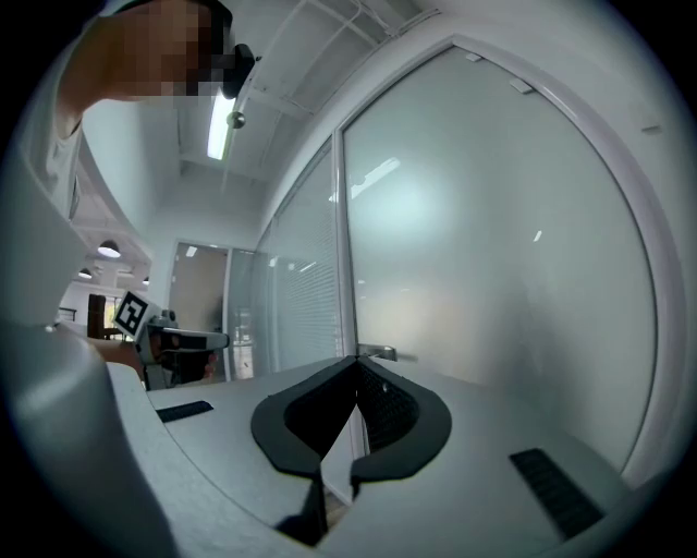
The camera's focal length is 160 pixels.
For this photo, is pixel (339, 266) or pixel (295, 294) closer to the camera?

Pixel (339, 266).

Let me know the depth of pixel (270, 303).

Approximately 156.8 centimetres.

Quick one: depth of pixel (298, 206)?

Approximately 125.2 centimetres.

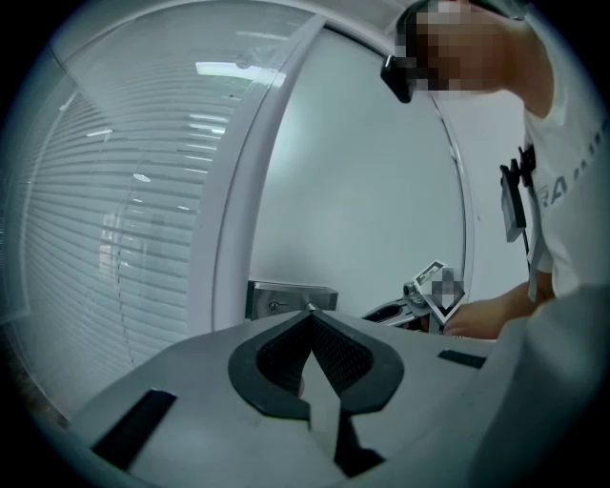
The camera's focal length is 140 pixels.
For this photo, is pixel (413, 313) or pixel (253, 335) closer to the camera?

Pixel (253, 335).

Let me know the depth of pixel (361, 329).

Approximately 7.7 centimetres.

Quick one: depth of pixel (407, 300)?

Approximately 22.2 centimetres.

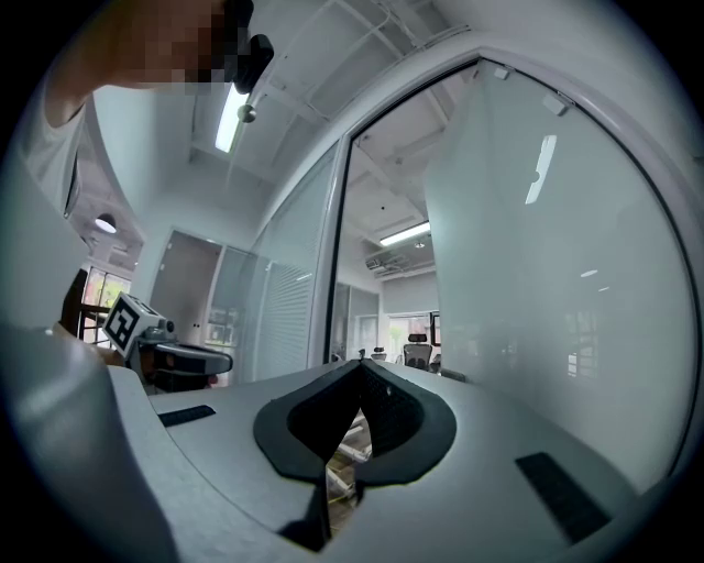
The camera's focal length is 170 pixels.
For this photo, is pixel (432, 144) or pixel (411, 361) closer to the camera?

Pixel (432, 144).

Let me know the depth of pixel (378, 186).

Approximately 268.4 centimetres.

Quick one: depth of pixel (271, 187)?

Approximately 281.2 centimetres.

